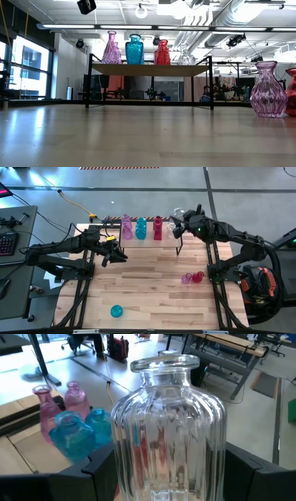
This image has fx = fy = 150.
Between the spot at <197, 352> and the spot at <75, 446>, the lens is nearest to the spot at <75, 446>.
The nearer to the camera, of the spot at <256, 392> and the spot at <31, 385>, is the spot at <31, 385>.
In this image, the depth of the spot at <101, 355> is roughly 3.08 m.
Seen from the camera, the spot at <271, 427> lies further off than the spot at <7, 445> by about 1.78 m.
